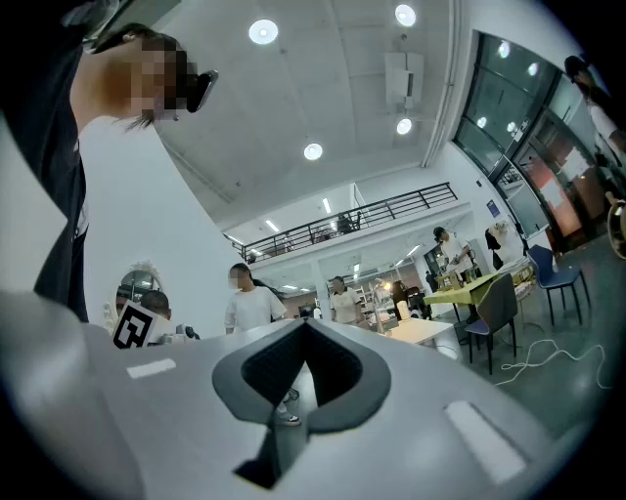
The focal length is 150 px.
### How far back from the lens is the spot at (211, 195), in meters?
About 5.219 m

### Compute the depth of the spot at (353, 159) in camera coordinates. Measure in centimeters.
About 495.2 cm

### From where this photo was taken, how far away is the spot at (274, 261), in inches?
About 174.8 in

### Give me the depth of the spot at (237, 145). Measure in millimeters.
About 3905 mm

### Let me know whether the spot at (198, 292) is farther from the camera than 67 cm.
Yes

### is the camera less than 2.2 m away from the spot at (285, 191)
No

